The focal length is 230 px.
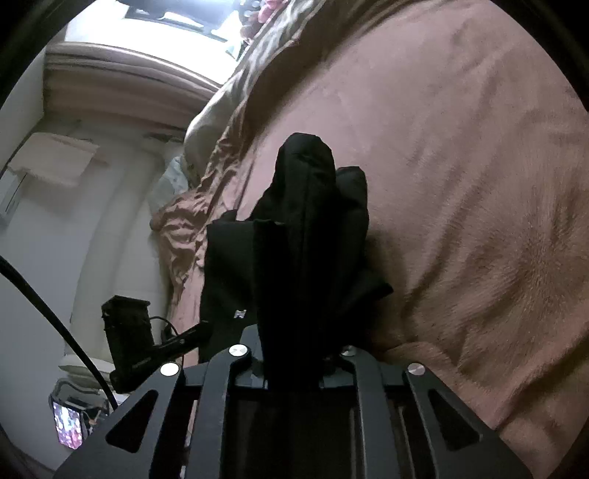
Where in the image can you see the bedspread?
[459, 184]

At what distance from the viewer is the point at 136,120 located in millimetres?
1180

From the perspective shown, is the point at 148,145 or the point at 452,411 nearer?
the point at 452,411

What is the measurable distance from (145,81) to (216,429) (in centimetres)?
171.7

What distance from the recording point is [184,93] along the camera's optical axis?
1.155 meters

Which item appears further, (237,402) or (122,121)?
(122,121)

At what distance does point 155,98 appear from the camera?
1093 millimetres

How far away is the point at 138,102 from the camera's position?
1071mm

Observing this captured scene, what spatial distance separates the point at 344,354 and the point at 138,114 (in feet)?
5.869

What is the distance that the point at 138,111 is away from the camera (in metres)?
1.125

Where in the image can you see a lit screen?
[68,423]

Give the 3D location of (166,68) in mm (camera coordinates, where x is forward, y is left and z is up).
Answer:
(985, 808, 1139)

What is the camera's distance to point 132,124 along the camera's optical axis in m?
1.200

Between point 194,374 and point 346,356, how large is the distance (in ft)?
0.183

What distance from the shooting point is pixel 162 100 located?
1.118 metres

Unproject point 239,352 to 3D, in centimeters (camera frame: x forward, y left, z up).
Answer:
(7.8, 1.9, -4.0)

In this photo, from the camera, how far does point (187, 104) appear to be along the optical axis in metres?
1.210

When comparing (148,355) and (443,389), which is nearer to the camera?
(443,389)

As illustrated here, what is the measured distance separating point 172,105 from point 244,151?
3.427ft
